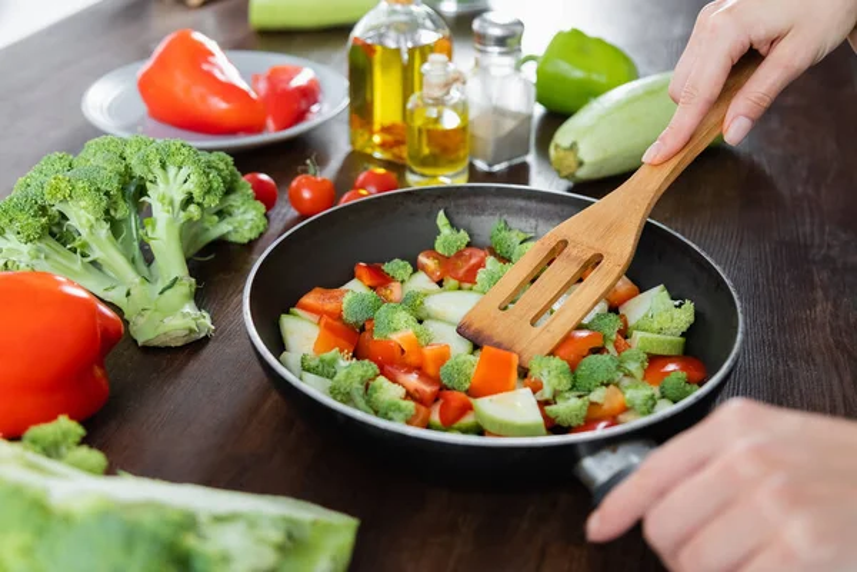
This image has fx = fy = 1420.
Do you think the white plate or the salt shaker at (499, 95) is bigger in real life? It'd be the white plate.
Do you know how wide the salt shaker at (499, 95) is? Maybe 1.8 inches.
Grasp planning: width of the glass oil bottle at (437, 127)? Around 1.6 inches, I'd say.
